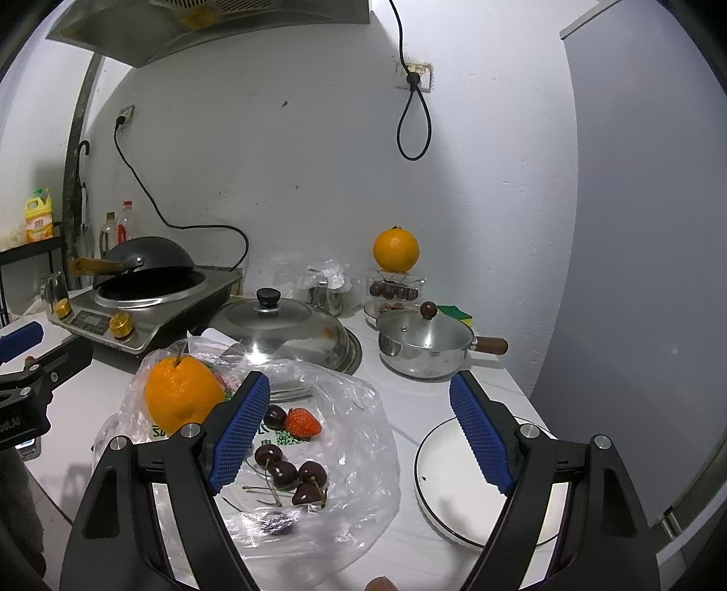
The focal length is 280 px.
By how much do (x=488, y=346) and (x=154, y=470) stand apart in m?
0.468

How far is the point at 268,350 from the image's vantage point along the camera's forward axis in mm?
385

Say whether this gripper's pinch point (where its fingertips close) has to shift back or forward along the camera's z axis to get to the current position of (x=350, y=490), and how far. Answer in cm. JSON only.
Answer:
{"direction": "forward", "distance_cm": 6.9}

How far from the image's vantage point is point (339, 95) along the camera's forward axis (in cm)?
58.2

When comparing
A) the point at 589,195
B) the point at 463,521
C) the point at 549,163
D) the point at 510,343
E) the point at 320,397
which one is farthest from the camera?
the point at 510,343

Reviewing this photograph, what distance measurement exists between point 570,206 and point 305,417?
2.792ft

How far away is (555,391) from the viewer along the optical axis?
0.465 meters

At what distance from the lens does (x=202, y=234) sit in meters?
0.700

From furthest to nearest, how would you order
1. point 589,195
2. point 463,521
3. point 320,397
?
1. point 589,195
2. point 320,397
3. point 463,521

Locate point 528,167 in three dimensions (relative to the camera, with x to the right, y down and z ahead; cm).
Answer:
(45.9, -35.4, 60.0)

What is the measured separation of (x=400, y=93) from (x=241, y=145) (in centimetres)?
44.1

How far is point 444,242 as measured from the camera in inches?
26.69

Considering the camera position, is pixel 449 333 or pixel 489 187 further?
pixel 489 187

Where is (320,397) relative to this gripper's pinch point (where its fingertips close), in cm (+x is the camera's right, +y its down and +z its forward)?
(-4.5, 7.7, 17.2)

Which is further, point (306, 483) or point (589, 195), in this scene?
point (589, 195)

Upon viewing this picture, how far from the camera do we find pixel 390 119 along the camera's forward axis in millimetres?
597

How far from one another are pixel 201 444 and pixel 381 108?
2.441ft

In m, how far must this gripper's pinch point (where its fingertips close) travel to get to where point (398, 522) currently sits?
0.175

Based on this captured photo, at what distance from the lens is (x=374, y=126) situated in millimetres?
604

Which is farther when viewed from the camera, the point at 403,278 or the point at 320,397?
the point at 403,278

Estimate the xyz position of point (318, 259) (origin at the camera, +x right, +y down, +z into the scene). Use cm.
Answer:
(-10.4, -9.8, 70.9)

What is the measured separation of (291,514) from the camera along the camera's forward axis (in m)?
0.161

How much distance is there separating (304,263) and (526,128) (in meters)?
0.726

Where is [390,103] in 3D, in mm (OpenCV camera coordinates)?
(80, -489, 583)

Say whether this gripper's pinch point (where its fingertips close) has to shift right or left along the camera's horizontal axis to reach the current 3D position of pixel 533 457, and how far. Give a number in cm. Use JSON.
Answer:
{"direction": "right", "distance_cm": 4.8}

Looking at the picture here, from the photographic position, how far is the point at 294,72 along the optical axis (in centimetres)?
56.1

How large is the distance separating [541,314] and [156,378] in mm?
902
